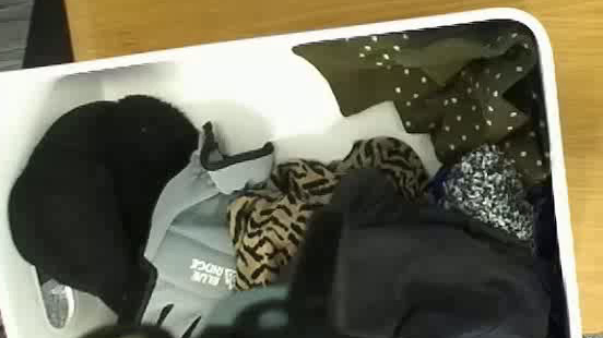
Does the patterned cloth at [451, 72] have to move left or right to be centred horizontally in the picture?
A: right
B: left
B: left
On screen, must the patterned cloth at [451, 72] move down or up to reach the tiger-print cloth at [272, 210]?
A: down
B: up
A: down
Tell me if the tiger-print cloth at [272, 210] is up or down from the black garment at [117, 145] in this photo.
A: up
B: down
B: down
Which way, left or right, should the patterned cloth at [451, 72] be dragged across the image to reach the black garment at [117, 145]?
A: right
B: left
B: left
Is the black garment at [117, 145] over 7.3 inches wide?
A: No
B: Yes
A: No
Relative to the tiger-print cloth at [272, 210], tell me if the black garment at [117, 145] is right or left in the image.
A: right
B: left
B: left
